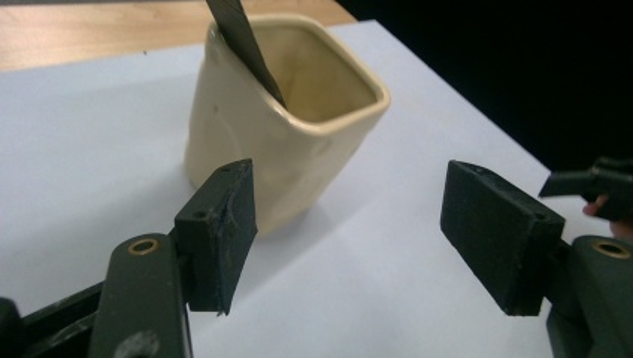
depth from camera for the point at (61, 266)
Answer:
16.6 cm.
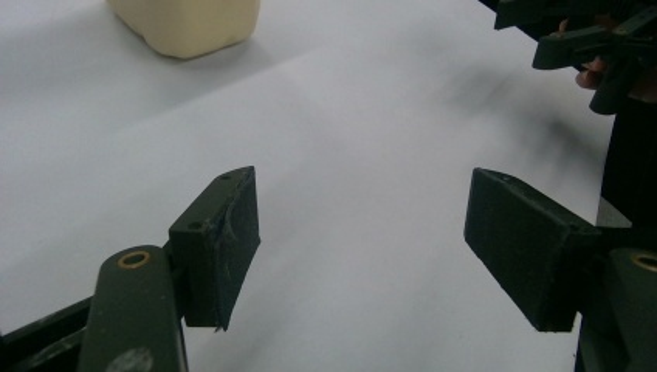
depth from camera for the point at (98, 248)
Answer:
14.8 cm.
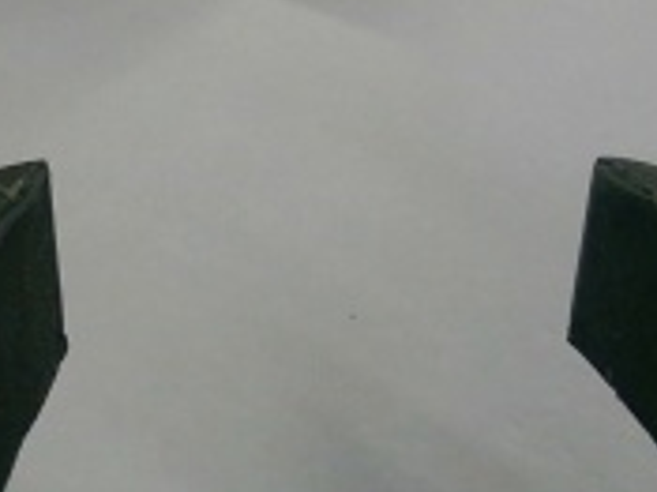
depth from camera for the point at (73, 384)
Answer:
17.4 cm.
